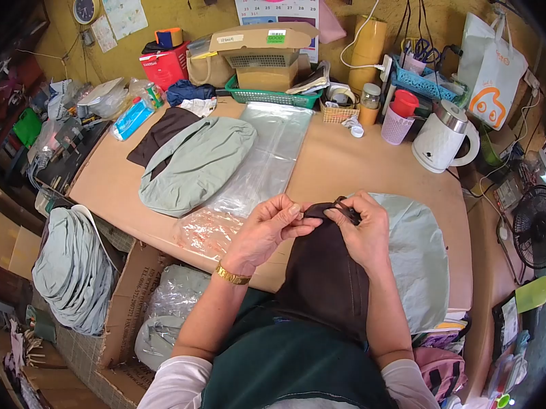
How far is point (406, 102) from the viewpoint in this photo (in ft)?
1.55

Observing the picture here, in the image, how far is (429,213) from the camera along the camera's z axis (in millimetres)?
416

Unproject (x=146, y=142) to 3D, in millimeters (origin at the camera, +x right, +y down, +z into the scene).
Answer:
(-464, -231, 650)

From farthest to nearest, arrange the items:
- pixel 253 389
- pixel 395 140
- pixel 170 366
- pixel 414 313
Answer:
pixel 395 140 → pixel 414 313 → pixel 170 366 → pixel 253 389

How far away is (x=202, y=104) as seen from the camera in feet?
2.41

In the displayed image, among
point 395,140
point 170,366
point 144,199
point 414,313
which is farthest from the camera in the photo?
point 395,140

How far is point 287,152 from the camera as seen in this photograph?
1.902 ft

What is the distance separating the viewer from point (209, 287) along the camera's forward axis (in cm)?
28.4

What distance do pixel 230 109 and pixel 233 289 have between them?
63.2 centimetres

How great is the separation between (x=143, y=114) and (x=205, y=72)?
0.34 meters

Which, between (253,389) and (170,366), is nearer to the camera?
(253,389)

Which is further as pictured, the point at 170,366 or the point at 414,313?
the point at 414,313

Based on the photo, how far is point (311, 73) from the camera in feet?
2.27

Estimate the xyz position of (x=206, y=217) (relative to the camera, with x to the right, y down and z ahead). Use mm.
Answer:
(-161, 32, 492)

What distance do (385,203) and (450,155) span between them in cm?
30.3

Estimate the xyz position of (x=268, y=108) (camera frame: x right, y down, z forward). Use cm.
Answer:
(-1.3, -34.4, 69.2)

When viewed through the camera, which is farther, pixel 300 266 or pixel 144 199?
pixel 144 199

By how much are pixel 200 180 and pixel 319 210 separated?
359mm

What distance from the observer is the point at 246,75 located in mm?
638

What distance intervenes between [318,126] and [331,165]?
16.5 cm

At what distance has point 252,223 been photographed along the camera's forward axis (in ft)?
0.91

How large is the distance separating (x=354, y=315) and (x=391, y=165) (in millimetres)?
429

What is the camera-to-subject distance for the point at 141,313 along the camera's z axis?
67.8cm
